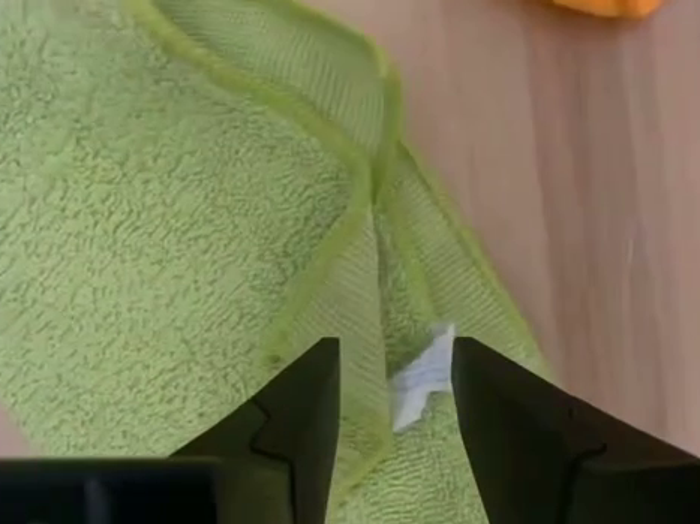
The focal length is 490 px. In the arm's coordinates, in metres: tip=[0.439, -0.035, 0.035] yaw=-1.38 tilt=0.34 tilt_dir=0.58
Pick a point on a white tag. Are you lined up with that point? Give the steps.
White tag: at (423, 379)
Spot straight below the gripper: (410, 332)
Gap right in the picture: about 0.005 m
Gap up in the picture: about -0.013 m
Picture right, in the arm's axes = (cos(yaw), sin(yaw)) = (cos(-1.38), sin(-1.38)) = (0.190, -0.982)
Picture up, in the arm's axes = (-sin(yaw), cos(yaw)) = (0.982, 0.190)
Move = gap right * picture right + gap up * picture up = 0.005 * (0.190, -0.982) + (-0.013) * (0.982, 0.190) = (-0.012, -0.007) m
Goal = tip + move = (0.439, -0.035) + (-0.012, -0.007) = (0.427, -0.042) m
Distance to move = sqrt((-0.012)^2 + (-0.007)^2) = 0.014 m
Lined up (within 0.02 m)? 0.014 < 0.02, so yes
